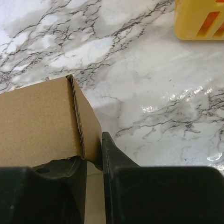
The box seen at 13,126 sits on which side of the fingers, left or right?
a: right
b: left
Answer: b
